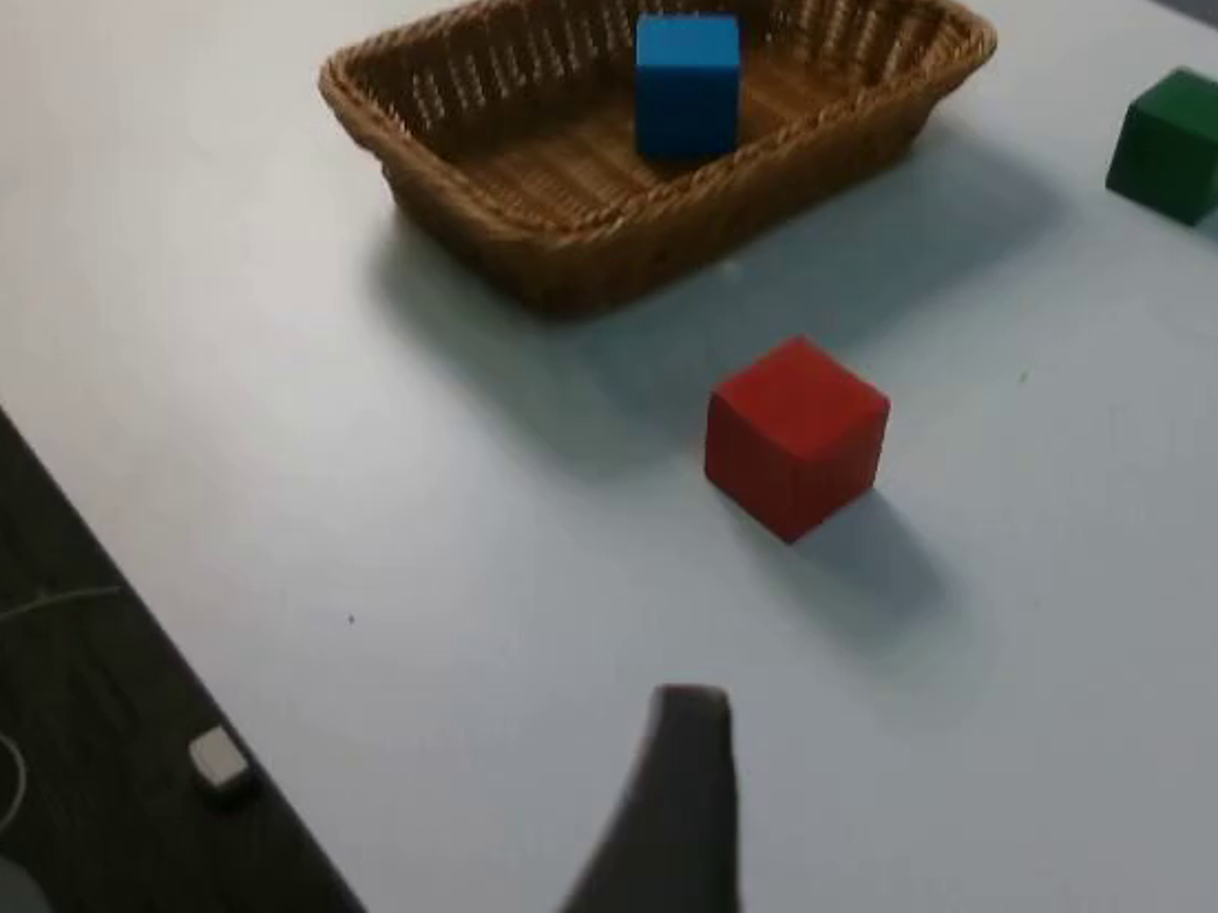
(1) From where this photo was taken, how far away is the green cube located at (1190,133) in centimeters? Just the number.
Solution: 63.9
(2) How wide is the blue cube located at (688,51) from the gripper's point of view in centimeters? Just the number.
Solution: 5.0
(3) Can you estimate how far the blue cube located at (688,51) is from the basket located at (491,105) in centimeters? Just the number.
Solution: 11.0
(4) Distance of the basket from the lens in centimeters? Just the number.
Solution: 69.8
